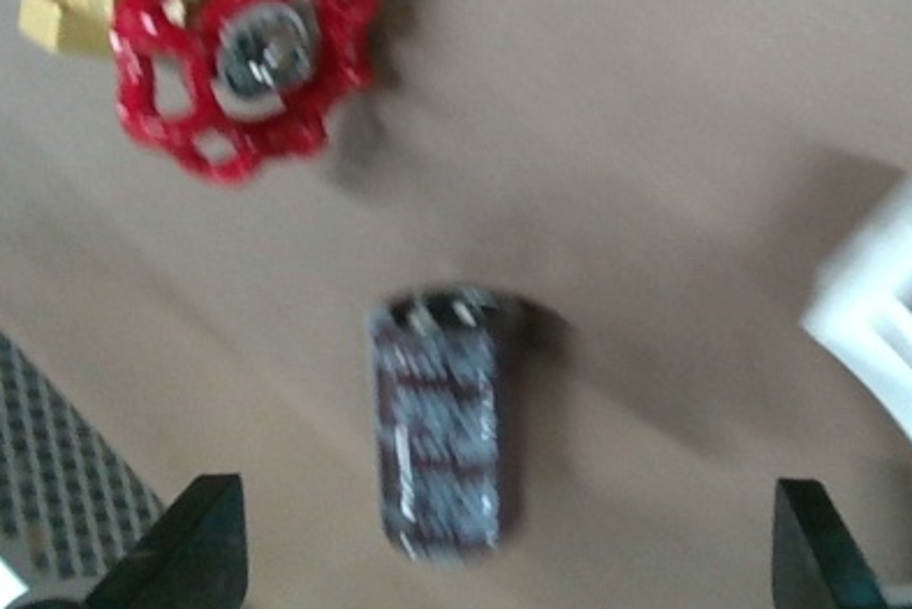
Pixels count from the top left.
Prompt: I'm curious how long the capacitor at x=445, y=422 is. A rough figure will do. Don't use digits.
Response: Five centimetres

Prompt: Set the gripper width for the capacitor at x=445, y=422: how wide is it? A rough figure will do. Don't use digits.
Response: Three centimetres

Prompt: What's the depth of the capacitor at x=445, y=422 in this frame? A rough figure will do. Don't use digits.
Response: Seventeen centimetres

